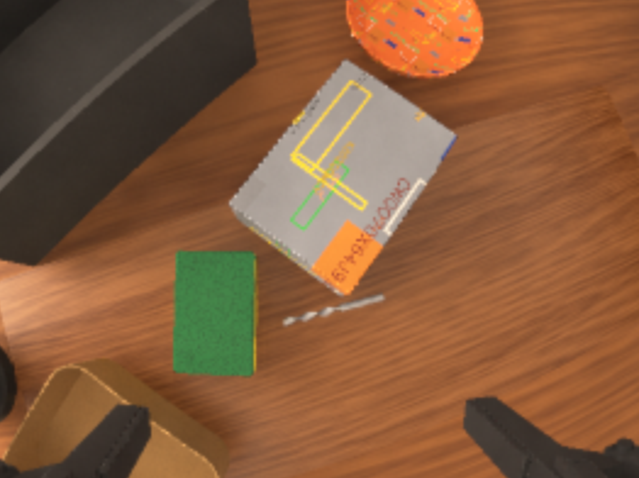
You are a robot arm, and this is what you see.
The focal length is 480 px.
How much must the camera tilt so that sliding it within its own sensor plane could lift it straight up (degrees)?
81°
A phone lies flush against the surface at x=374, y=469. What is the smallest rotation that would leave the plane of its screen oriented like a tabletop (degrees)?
0°
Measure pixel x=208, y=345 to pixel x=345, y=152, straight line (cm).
18 centimeters
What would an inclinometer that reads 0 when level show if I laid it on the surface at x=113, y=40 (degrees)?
0°
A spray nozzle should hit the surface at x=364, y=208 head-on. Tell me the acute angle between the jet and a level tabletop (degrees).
90°
